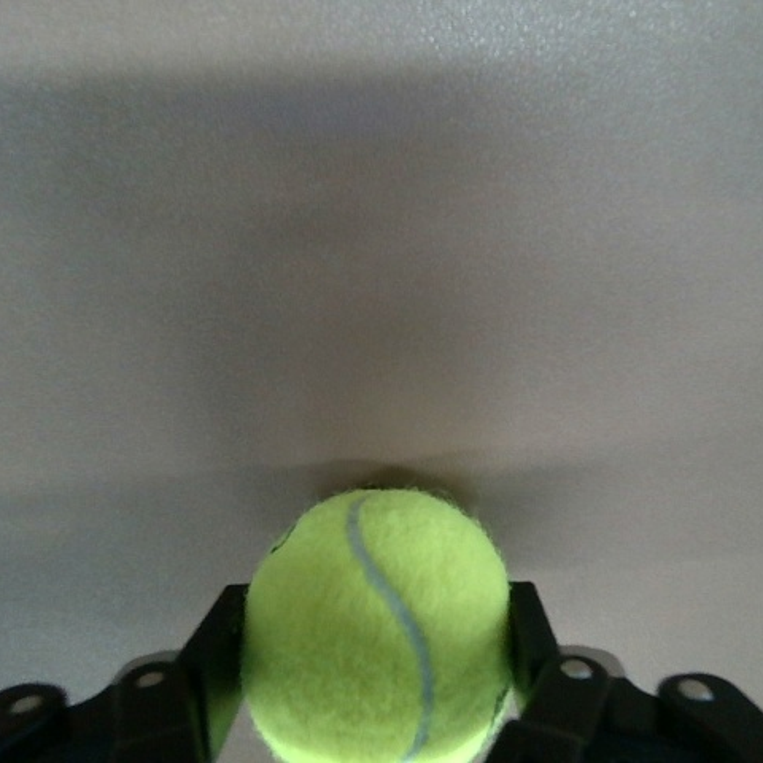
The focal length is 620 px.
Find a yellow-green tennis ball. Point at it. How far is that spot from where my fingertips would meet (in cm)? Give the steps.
Where the fingertips would meet: at (379, 607), depth ≈ 16.4 cm
Yellow-green tennis ball: at (375, 655), depth ≈ 12.1 cm
Ahead = object depth − fingertip depth = 12.1 − 16.4 = -4.3 cm
Right of the fingertips ≈ 0.2 cm
Down from the fingertips ≈ -0.6 cm
Total distance = √(ahead² + right² + down²) = √((-4.3)² + 0.2² + (-0.6)²) = 4.3 cm
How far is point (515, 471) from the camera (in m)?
0.16
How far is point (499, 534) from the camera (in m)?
0.17
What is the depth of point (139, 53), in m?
0.12
